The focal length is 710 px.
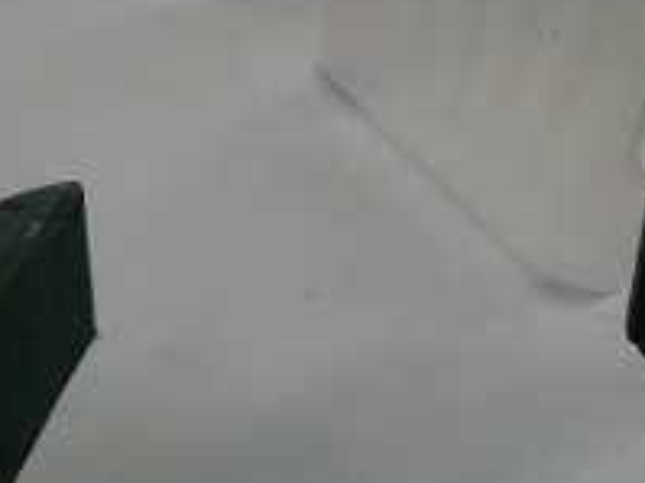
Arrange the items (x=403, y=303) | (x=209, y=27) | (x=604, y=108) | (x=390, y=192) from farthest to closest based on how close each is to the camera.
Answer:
(x=209, y=27) → (x=390, y=192) → (x=403, y=303) → (x=604, y=108)

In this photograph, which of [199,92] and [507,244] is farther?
[199,92]

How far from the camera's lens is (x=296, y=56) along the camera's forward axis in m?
0.251

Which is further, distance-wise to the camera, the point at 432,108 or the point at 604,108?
the point at 432,108

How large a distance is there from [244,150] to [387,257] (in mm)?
57

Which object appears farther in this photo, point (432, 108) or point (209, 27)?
point (209, 27)

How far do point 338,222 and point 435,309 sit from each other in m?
0.038

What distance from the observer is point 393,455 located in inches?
6.43

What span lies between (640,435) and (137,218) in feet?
0.456

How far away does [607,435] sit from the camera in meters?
0.173

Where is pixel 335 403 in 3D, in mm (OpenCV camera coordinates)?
(3, 38, 169)

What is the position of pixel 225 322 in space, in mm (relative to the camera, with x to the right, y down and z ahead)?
(-25, 20, 179)

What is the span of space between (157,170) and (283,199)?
0.039 m

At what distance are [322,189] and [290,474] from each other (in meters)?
0.086

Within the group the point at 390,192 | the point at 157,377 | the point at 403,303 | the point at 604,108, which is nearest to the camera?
the point at 604,108

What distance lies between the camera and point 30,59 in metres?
0.232

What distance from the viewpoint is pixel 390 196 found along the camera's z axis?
0.213 m

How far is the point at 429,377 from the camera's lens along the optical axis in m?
0.177

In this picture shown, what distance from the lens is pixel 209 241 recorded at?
194mm

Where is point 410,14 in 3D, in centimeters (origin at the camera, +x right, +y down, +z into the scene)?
(2.3, -6.1, 18.5)

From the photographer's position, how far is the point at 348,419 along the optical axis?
6.57 inches

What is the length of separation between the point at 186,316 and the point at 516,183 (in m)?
0.092

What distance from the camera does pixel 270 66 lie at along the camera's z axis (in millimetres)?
245
